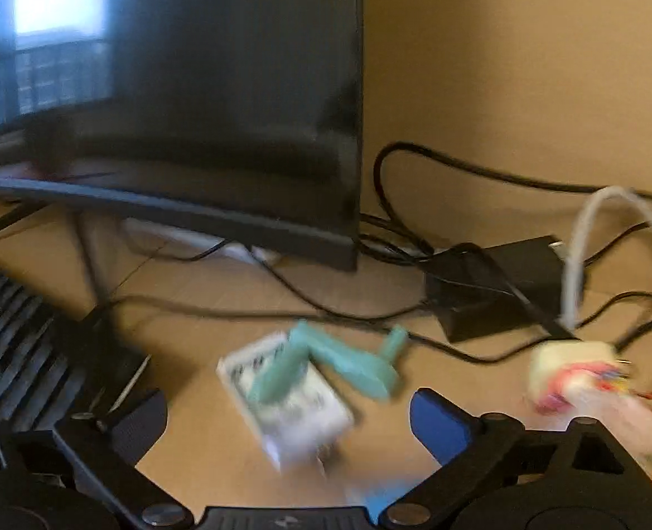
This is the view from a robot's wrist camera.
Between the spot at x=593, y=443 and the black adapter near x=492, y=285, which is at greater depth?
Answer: the black adapter near x=492, y=285
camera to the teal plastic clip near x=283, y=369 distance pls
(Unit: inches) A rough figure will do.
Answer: 9in
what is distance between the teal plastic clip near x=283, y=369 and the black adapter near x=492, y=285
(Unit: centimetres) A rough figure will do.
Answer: 14cm
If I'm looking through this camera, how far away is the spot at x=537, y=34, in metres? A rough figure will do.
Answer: 0.21m
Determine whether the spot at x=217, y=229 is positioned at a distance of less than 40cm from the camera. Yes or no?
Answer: yes
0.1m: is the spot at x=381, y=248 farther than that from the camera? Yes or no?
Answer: yes
